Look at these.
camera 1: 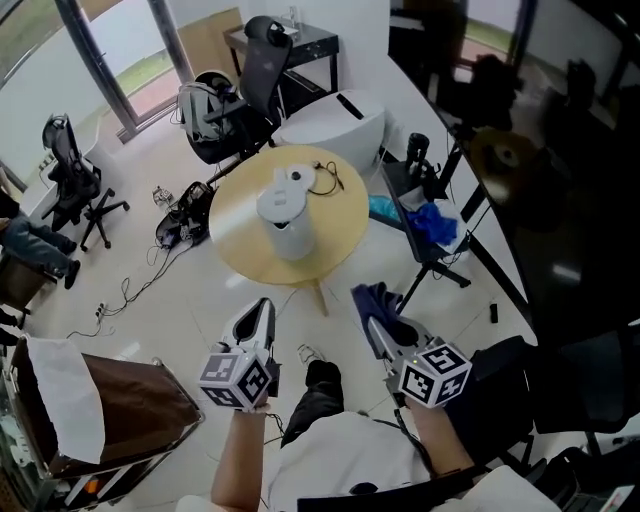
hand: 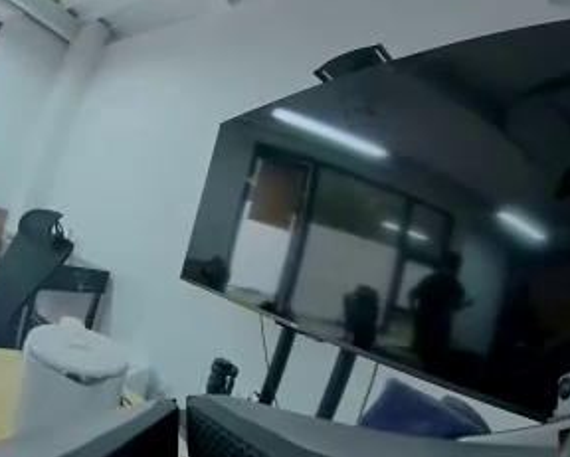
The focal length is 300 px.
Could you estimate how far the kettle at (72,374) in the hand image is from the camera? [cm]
Around 23 centimeters.

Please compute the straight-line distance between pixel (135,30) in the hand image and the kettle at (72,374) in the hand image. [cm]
Around 274 centimeters.

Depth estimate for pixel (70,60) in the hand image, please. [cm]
Around 191 centimeters.

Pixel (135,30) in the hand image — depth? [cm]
Around 202 centimeters.

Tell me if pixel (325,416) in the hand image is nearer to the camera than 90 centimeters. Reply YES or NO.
YES.

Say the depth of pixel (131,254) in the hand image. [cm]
Around 148 centimeters.

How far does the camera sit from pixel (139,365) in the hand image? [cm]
Around 117 centimeters.

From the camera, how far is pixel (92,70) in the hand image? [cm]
Around 203 centimeters.

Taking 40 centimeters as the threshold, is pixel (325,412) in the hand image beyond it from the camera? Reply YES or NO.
YES.

